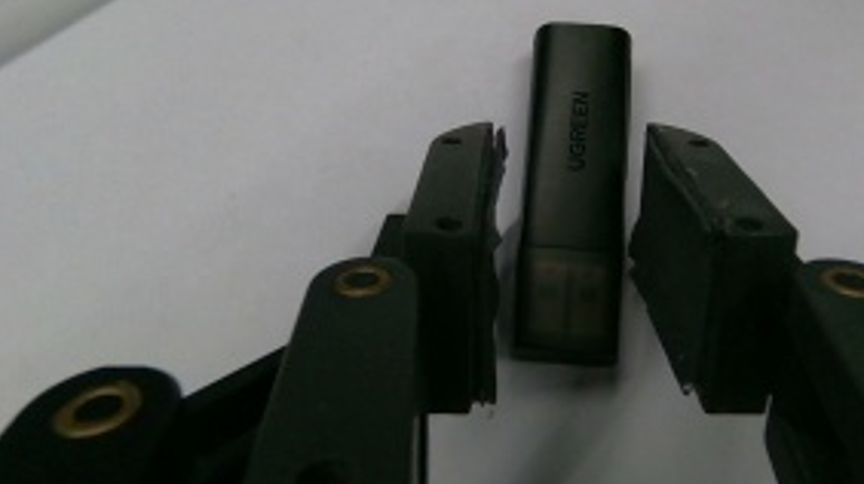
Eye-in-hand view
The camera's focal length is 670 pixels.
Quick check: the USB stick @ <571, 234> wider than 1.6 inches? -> no
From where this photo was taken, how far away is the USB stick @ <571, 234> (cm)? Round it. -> 10 centimeters
